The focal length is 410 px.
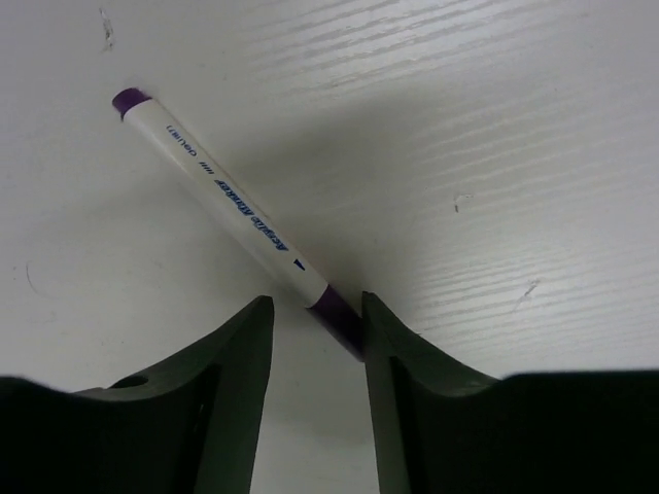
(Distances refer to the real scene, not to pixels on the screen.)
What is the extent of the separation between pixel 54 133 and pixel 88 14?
42mm

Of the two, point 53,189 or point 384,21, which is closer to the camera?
point 384,21

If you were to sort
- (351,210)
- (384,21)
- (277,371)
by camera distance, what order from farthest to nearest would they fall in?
(277,371) → (351,210) → (384,21)

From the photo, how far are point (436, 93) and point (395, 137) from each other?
0.018 metres

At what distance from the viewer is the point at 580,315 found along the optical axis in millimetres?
148

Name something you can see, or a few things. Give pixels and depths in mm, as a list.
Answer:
- marker [232, 211]: 144 mm
- table [494, 154]: 131 mm

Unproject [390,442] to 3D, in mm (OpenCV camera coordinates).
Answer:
(11, 37, 78)

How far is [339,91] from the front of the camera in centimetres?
12.8

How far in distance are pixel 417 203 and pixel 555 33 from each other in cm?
6.3

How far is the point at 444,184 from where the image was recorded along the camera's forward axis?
13.5cm

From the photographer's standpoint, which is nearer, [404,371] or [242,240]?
[404,371]

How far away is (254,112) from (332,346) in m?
0.091

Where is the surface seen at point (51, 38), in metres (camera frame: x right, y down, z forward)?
(-0.090, -0.068, 0.130)

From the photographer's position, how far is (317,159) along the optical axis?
0.136 meters

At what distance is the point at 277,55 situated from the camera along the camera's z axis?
12.6cm

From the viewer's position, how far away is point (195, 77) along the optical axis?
0.130 m

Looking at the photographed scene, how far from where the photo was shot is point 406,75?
125mm

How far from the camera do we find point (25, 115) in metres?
0.140
